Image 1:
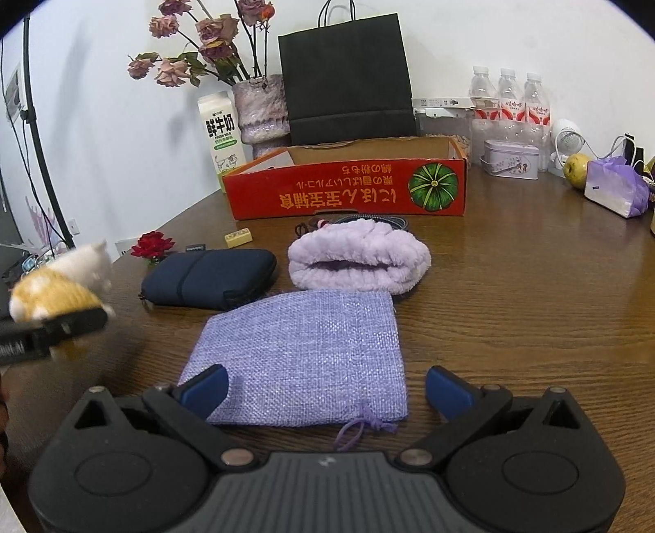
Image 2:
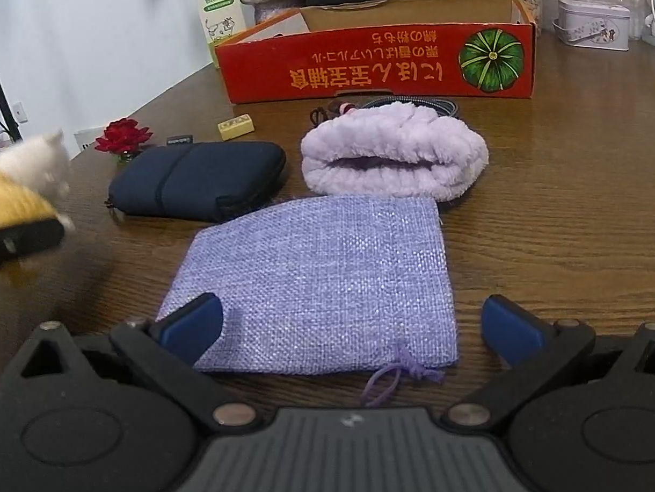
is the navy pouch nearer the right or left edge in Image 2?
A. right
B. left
B.
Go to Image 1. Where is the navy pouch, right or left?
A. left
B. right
A.
